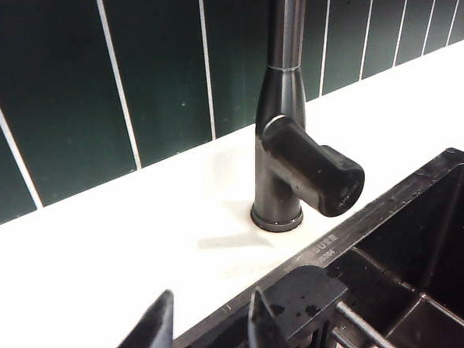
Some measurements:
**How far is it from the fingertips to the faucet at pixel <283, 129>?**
Something like 0.176 m.

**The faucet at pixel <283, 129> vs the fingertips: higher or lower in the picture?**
The faucet at pixel <283, 129> is higher in the picture.

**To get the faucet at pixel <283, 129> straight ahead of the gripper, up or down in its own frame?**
You'd move down.

